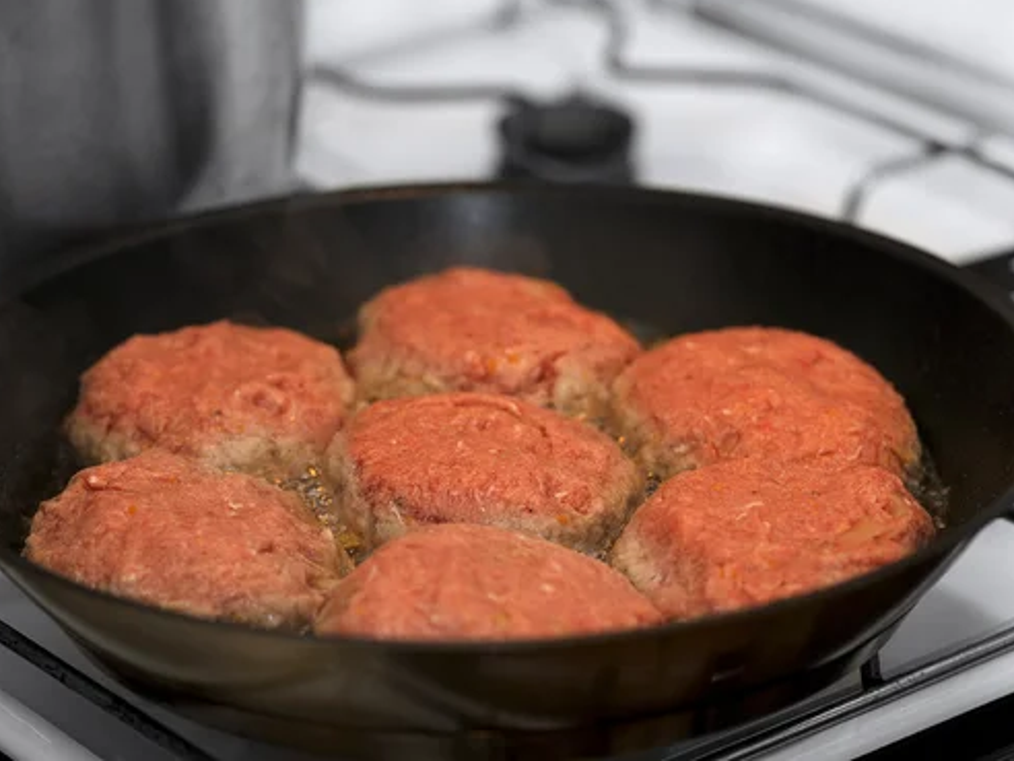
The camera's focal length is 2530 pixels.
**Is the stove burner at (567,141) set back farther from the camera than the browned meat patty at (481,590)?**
yes

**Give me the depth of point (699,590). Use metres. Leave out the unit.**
0.67

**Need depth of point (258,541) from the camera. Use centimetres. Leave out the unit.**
69

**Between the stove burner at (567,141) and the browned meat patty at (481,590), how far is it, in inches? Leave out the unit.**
15

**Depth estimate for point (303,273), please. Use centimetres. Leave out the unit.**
85

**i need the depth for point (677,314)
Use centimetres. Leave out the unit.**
85

